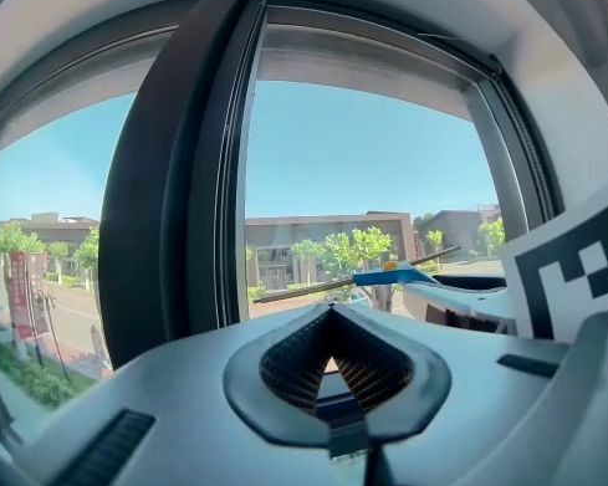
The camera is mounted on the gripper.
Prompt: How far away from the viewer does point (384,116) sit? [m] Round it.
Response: 0.46

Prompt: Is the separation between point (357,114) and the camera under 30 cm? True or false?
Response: False.

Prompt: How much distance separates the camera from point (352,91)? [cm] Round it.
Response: 44

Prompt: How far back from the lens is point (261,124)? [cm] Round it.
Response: 42

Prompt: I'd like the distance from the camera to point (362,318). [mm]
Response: 88

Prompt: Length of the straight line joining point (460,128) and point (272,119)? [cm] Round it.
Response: 69

